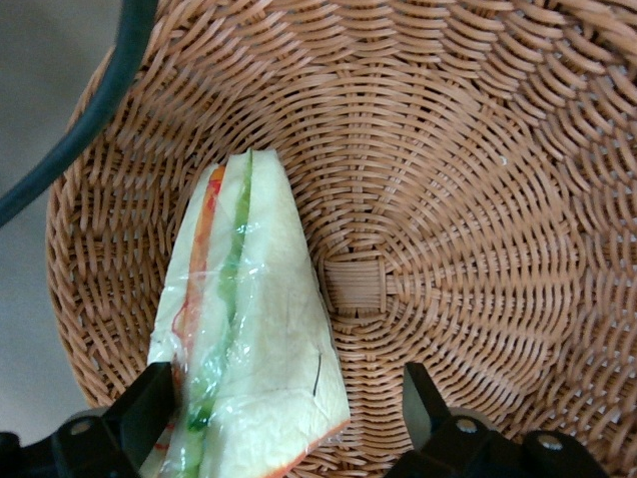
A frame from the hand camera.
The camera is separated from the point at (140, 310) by 21.6 cm.
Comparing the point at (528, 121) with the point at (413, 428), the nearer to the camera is the point at (413, 428).
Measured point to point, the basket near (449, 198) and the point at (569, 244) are 6.0 cm apart.
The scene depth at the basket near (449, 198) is 18.9 cm.
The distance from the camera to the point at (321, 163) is 19.6 cm.
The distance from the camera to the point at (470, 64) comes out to 16.9 cm.
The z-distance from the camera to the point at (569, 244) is 18.3 cm.
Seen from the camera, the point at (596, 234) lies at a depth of 17.4 cm.
